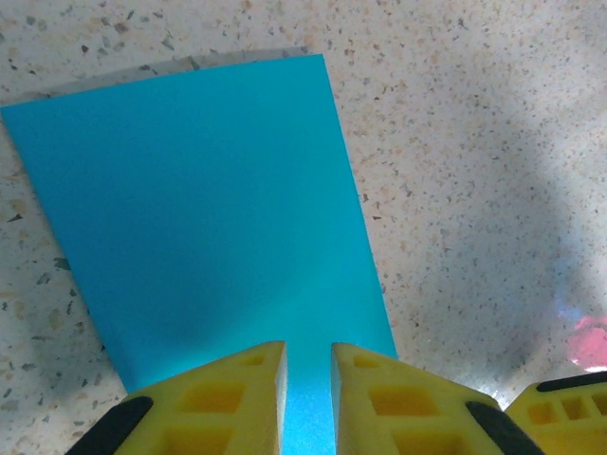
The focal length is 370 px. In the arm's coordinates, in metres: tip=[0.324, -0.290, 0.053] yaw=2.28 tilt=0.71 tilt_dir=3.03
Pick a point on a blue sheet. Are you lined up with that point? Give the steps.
Blue sheet: at (196, 191)
Where the gripper would land, going straight down: (249, 326)
Gap right in the picture ≈ -0.018 m
Gap up in the picture ≈ 0.045 m
Picture right, in the arm's axes = (cos(yaw), sin(yaw)) = (cos(2.28), sin(2.28)) = (-0.651, 0.759)
Picture up, in the arm's axes = (-sin(yaw), cos(yaw)) = (-0.759, -0.651)
Move = gap right × picture right + gap up × picture up = -0.018 × (-0.651, 0.759) + 0.045 × (-0.759, -0.651) = (-0.022, -0.043) m
Goal = tip + move = (0.324, -0.290) + (-0.022, -0.043) = (0.302, -0.333) m
Distance to move = √((-0.022)² + (-0.043)²) = 0.048 m
Lined up (within 0.02 m)? 0.048 ≥ 0.02, so no
